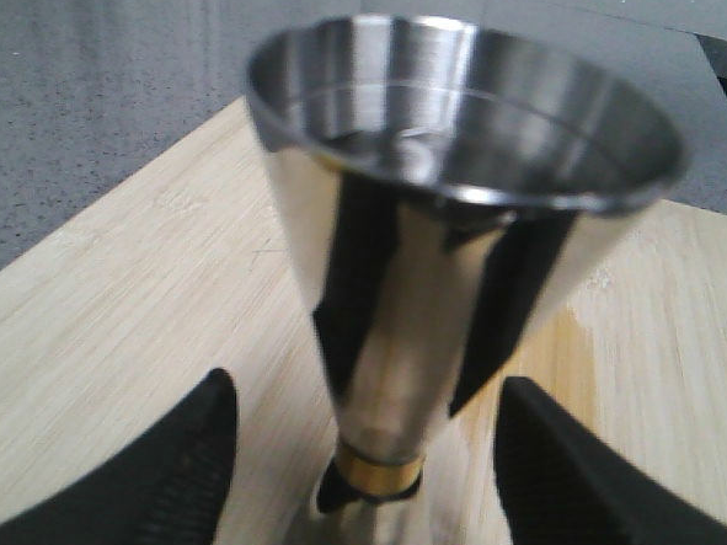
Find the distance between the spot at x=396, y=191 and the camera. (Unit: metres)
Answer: Roughly 0.063 metres.
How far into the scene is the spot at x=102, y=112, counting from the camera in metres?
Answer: Roughly 0.325 metres.
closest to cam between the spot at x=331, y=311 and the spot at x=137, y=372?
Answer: The spot at x=331, y=311.
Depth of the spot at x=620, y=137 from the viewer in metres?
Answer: Roughly 0.088 metres.
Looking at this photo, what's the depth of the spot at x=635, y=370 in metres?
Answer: Roughly 0.200 metres.
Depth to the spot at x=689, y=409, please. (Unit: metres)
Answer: Roughly 0.190 metres.
